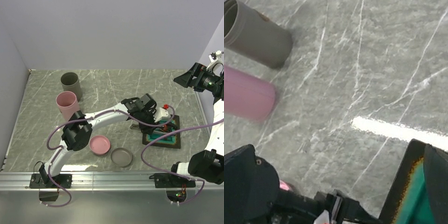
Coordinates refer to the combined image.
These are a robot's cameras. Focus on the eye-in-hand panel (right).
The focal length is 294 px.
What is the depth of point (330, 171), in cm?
56.9
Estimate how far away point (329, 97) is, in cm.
61.4
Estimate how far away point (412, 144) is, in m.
0.458
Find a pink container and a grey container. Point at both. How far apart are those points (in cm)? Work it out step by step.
Pink container: pixel (231, 93), depth ~ 61.8 cm
Grey container: pixel (249, 34), depth ~ 63.2 cm
Difference in the image plane ~ 13.5 cm
Depth difference = 63.2 - 61.8 = 1.4 cm
Total distance = sqrt(difference in the image plane**2 + depth difference**2) = sqrt(13.5**2 + 1.4**2) = 13.6 cm
